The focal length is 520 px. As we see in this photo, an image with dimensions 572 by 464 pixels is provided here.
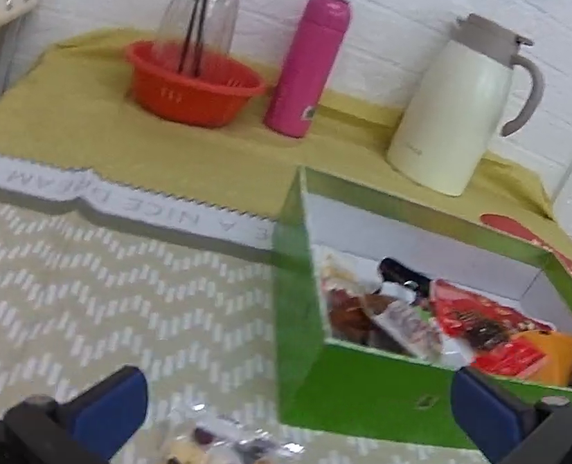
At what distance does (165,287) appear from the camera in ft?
1.135

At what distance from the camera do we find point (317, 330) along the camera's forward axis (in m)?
0.261

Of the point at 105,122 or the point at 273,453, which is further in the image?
the point at 105,122

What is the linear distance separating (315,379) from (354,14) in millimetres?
601

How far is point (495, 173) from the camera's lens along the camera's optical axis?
83.2 cm

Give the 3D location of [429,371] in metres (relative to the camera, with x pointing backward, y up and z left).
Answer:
(-0.259, -0.074, -0.076)

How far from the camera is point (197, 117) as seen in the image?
592mm

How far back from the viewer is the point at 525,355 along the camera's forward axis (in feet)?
1.039

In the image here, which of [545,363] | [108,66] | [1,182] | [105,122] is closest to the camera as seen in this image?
[545,363]

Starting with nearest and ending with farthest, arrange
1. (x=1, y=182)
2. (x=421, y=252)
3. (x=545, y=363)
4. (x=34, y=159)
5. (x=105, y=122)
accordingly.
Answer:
(x=545, y=363) → (x=1, y=182) → (x=34, y=159) → (x=421, y=252) → (x=105, y=122)

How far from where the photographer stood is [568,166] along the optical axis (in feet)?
2.843

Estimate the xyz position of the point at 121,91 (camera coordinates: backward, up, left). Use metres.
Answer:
(-0.624, 0.181, 0.212)

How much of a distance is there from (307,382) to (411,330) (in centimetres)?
6.6

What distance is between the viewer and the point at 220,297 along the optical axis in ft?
1.176

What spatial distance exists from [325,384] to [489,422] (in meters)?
0.156

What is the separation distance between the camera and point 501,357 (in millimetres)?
309

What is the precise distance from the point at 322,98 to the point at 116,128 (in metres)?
0.342

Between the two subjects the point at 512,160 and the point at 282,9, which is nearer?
the point at 282,9

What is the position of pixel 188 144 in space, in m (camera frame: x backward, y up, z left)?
(-0.555, 0.096, 0.108)

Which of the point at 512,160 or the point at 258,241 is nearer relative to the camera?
the point at 258,241

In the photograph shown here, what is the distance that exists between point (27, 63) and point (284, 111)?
406 millimetres

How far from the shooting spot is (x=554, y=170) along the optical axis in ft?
2.847

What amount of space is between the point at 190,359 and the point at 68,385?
77 mm
